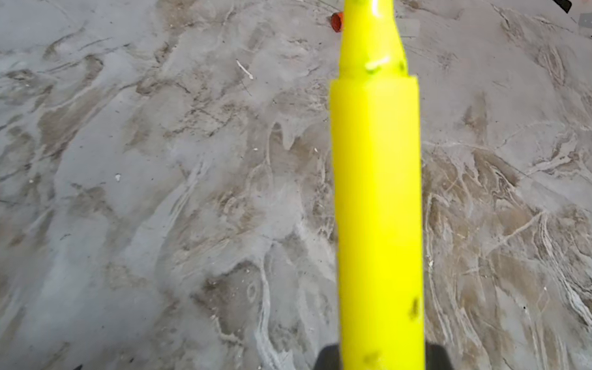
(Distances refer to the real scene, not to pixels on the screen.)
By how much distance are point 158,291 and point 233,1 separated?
0.218 metres

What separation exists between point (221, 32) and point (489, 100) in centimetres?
24.4

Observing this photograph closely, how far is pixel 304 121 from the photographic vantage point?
1.030 ft

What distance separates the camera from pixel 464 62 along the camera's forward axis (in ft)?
1.327

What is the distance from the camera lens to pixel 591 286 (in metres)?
0.305

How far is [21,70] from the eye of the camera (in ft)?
0.922

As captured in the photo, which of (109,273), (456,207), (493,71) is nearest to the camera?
(109,273)

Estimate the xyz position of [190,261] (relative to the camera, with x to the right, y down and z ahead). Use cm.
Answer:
(-5.0, 3.5, 25.0)

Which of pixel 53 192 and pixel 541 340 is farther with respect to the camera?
pixel 541 340

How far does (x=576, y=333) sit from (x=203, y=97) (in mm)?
292

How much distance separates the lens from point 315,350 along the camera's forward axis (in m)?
0.243

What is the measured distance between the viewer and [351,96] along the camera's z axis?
62 mm

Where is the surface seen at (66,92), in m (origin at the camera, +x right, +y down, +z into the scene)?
(-0.126, -0.052, 0.281)

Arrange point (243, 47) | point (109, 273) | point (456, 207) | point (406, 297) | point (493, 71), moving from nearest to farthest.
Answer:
1. point (406, 297)
2. point (109, 273)
3. point (456, 207)
4. point (243, 47)
5. point (493, 71)

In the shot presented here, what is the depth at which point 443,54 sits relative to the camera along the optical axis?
0.400 m

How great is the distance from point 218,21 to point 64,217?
0.168 meters

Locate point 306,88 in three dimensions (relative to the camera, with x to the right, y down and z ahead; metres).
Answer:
(0.009, -0.068, 0.331)

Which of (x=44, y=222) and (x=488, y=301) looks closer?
(x=44, y=222)

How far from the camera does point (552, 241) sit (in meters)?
0.317

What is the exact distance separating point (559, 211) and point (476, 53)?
17.3cm

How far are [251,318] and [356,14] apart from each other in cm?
20.0

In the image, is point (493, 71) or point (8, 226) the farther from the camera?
point (493, 71)

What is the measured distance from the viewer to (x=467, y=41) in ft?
1.396
